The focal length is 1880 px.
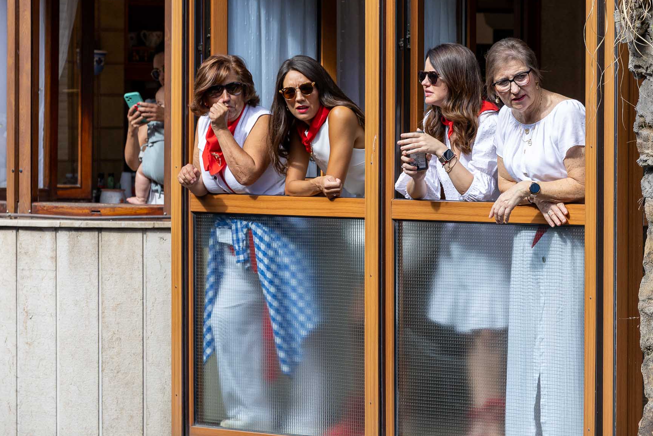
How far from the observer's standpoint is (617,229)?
22.8 feet

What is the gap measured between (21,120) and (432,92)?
3.01 meters

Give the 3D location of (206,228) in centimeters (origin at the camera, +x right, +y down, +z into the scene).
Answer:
(-55, 5, 862)

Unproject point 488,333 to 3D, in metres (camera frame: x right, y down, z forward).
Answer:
(0.65, 0.46, 7.55)

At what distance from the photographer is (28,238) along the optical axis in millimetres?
9363

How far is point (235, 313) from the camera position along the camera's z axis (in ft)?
28.1

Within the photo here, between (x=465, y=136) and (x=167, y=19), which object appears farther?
(x=167, y=19)

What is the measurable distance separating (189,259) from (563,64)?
13.9 feet

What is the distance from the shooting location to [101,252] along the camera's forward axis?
9202mm

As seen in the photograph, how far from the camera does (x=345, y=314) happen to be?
26.6 ft

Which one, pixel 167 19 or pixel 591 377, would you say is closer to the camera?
pixel 591 377

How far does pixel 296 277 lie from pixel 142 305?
120 cm

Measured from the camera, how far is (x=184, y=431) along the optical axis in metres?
8.70

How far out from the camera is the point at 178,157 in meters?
8.67

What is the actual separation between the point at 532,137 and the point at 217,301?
2.10 metres

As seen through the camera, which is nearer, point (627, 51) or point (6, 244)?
point (627, 51)

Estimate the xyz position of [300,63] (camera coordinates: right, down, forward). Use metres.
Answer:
(-0.11, -0.66, 8.06)

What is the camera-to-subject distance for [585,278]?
7.08 meters

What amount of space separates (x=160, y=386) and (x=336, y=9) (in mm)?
2175

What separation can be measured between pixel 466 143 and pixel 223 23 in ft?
5.43

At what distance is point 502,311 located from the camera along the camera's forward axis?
24.6 feet
